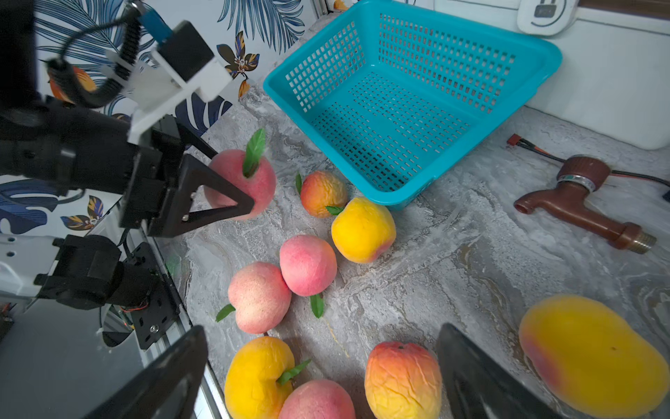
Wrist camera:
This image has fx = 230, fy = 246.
<question>Rotate this image 180 degrees: would the blushed peach at pixel <319, 400> then appear lower than the brown faucet?
A) yes B) no</question>
<answer>B) no</answer>
<question>If the brown faucet slid into the blushed peach at pixel <319, 400>, which way would the blushed peach at pixel <319, 400> get knocked from the camera's view, right or left?
A) left B) right</question>
<answer>A) left</answer>
<question>If a scanner read this picture from top to bottom, which of the brown faucet or the pink peach at pixel <308, 262> would get scanned first?
A) the brown faucet B) the pink peach</question>
<answer>A) the brown faucet</answer>
<question>If you spun the picture half a turn, which of the pink peach at pixel <308, 262> or the blushed peach at pixel <319, 400> would sit higher in the frame?
A) the blushed peach B) the pink peach</question>
<answer>A) the blushed peach</answer>
<question>Which direction, right or left in the image, do you nudge the brown faucet to move it nearer the blushed peach at pixel <319, 400>?
A) left B) right</question>
<answer>A) left</answer>
